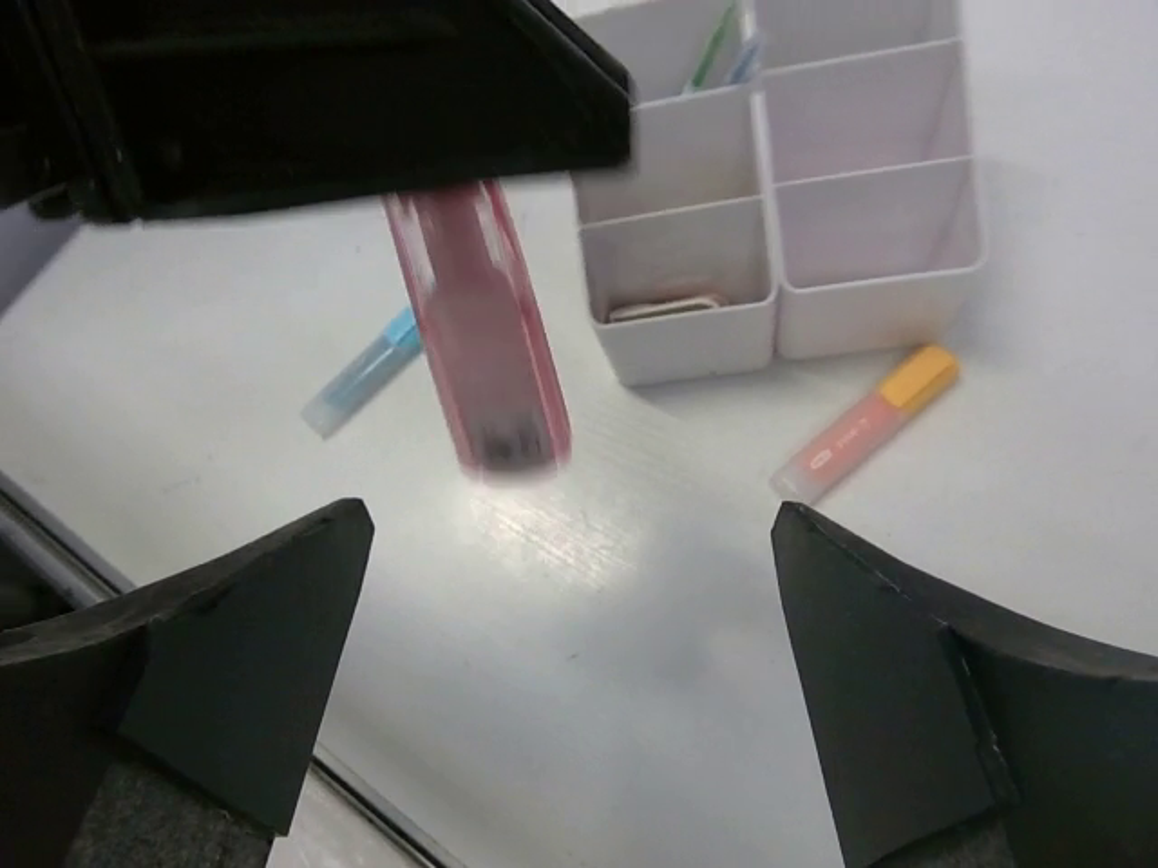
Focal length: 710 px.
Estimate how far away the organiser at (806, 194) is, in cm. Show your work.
Real span: about 19.1 cm
Opposite edges: (576, 200), (971, 157)
Span in the image = sqrt((971 - 576)^2 + (200 - 157)^2) = 397 px
Depth = focal length * real span / span in the image = 710 * 19.1 / 397 = 34.2 cm
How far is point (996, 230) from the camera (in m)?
0.406
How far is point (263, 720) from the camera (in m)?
0.105
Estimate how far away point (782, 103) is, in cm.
34.9
